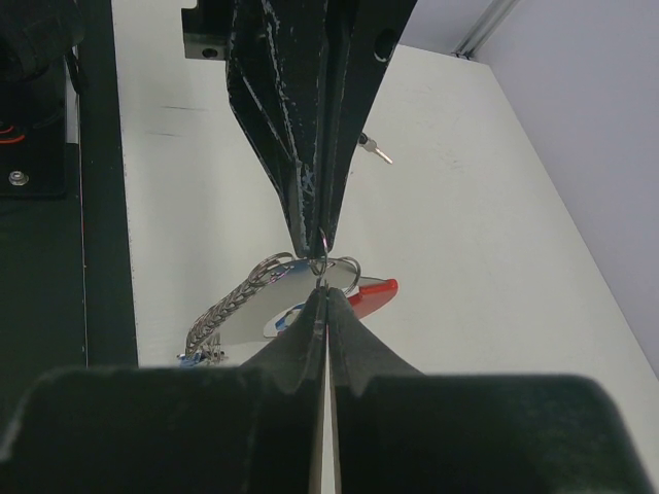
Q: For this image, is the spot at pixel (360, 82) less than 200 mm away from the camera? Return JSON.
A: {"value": true}
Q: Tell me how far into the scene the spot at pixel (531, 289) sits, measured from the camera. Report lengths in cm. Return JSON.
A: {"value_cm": 57.5}
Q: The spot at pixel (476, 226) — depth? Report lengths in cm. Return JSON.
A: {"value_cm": 58.7}
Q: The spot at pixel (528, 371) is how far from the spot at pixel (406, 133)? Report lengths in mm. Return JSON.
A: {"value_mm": 378}
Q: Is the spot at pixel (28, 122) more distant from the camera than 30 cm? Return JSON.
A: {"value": true}
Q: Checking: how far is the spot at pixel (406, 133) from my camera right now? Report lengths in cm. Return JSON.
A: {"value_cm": 61.9}
